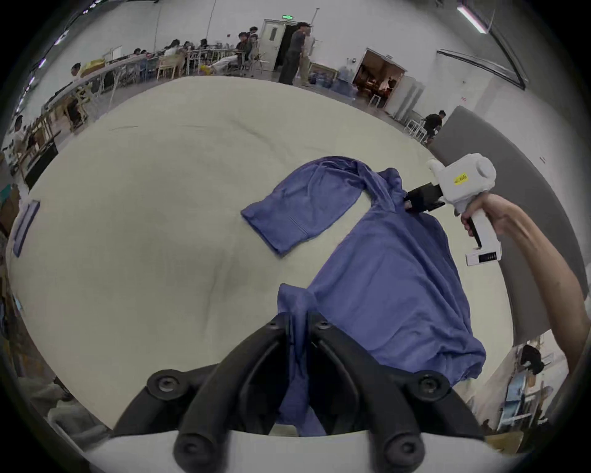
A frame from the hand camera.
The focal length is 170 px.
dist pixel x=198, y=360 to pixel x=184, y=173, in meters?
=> ~0.275 meters
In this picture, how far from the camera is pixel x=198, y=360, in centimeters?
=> Approximately 12.8 centimeters.
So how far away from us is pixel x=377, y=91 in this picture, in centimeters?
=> The camera is 483.7 centimeters from pixel x=377, y=91.
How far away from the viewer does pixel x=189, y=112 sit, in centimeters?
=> Close to 37.9 centimeters.
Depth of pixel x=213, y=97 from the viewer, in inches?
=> Around 19.1 inches.
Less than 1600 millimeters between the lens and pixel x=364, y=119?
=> yes
